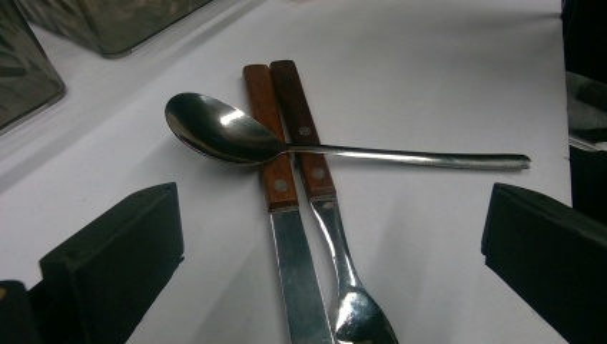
Work out how far the wooden-handled knife @ <277, 184> is from the steel spoon @ <236, 135>.
A: 1.1 inches B: 0.6 inches
A
how far away is the steel spoon @ <236, 135> from the camera in this shot
A: 5.4 inches B: 2.5 inches C: 1.2 inches D: 0.6 inches
A
how far the point at <517, 323> from the point at <132, 152>
A: 14.4 inches B: 7.3 inches C: 28.7 inches D: 56.9 inches
B
How much distance separates the camera from the point at <470, 270>?
A: 5.2 inches B: 1.2 inches C: 2.4 inches
A
The point at <59, 108> is how far from the camera?
A: 4.4 inches B: 3.0 inches C: 9.6 inches D: 6.5 inches
D
how far away is the wooden-handled knife @ <277, 184> from the camera in this shot
A: 5.4 inches B: 10.3 inches C: 2.8 inches D: 1.5 inches
A
Distance of the point at <132, 121> relative to the point at <302, 220>?
A: 6.3 inches B: 14.3 inches C: 4.2 inches D: 9.5 inches
C
